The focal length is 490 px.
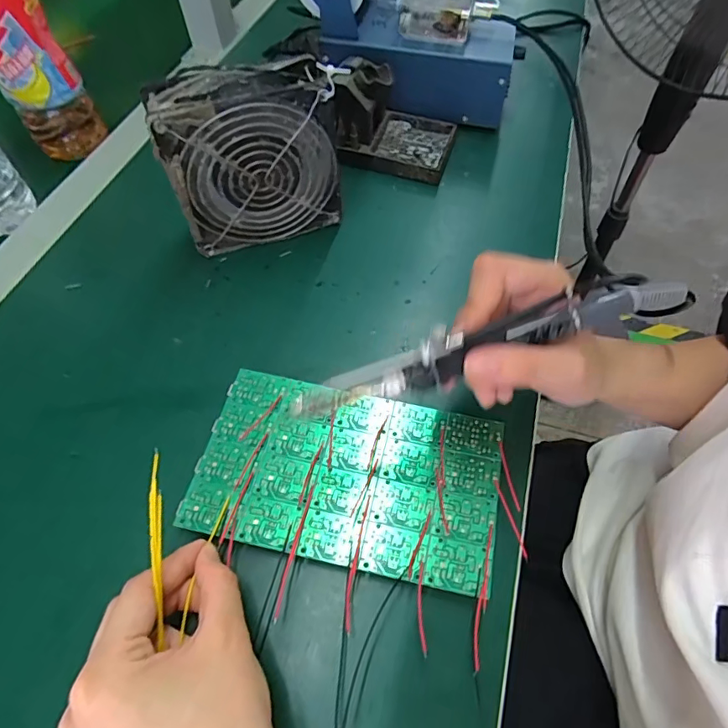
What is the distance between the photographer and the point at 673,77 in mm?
590

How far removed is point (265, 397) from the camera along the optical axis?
0.315 metres

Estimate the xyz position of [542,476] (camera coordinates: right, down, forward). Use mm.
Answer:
(169, 107, 459)

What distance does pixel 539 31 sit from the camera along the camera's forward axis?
59.3cm

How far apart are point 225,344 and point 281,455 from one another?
3.92 inches

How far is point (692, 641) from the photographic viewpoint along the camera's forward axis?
0.693 feet

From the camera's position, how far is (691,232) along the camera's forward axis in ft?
4.727

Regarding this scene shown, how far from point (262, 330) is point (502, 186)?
10.87 inches

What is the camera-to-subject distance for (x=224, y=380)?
0.335 m

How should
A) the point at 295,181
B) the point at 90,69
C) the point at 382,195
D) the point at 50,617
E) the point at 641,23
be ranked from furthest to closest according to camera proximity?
the point at 90,69 → the point at 641,23 → the point at 382,195 → the point at 295,181 → the point at 50,617

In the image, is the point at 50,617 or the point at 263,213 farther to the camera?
the point at 263,213

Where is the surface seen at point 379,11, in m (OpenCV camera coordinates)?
(0.015, -0.344, 0.465)

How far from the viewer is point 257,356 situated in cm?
34.4

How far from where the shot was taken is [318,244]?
40.0 cm

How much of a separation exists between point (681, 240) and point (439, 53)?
1338 mm

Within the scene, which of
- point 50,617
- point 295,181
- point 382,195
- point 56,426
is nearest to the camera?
point 50,617

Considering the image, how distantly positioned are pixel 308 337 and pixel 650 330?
49.36 inches

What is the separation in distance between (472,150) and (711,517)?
38.2cm

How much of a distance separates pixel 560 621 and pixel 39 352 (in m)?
0.431

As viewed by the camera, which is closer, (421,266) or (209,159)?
(209,159)

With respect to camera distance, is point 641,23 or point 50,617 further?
point 641,23

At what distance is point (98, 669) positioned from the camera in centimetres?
19.6

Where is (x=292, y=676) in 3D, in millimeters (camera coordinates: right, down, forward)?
(-36, 156, 250)
